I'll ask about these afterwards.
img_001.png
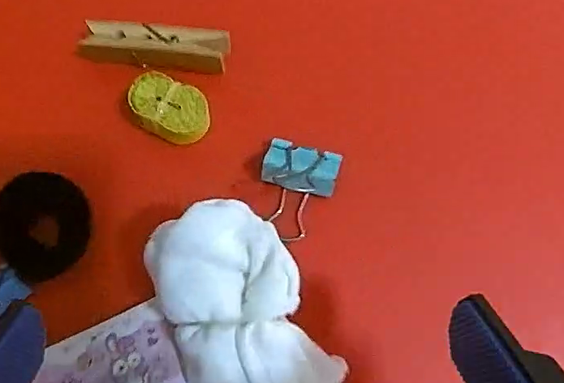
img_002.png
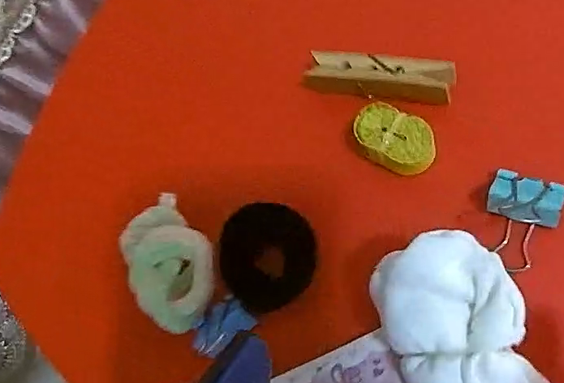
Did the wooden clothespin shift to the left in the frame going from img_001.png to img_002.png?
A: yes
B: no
B
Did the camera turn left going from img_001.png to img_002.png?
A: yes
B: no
A
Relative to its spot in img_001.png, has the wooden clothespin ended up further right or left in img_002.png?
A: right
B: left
A
